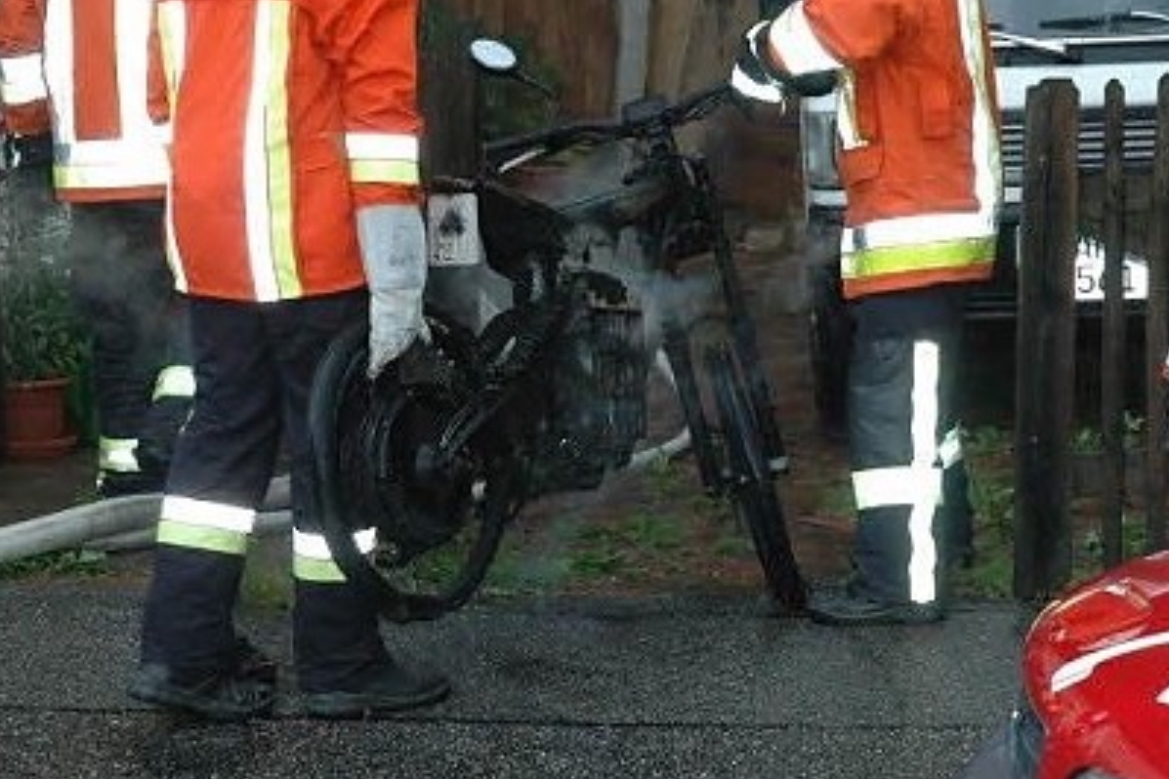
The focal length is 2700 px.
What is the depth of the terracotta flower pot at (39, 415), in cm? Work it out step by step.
Edge pixels: (39, 379), (39, 461)
Real span ~ 26.2 cm
Apparent span = 461 - 379 = 82 px
Depth = focal length * real span / apparent span = 2700 * 26.2 / 82 = 862.7 cm
